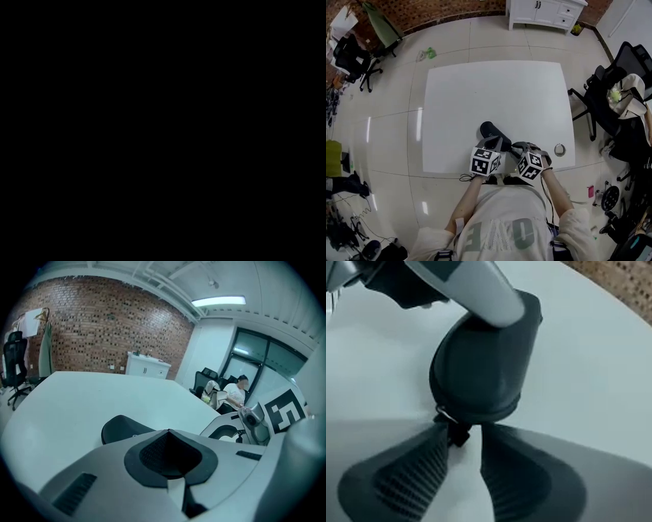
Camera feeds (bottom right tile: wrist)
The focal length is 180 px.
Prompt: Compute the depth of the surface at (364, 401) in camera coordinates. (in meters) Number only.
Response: 0.136

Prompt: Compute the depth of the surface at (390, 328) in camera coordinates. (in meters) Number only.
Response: 0.187

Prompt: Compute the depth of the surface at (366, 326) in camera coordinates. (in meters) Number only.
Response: 0.179

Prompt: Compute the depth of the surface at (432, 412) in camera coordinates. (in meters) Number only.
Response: 0.150

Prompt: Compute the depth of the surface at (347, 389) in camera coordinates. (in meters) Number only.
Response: 0.137

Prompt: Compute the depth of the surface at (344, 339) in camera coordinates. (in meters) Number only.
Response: 0.163

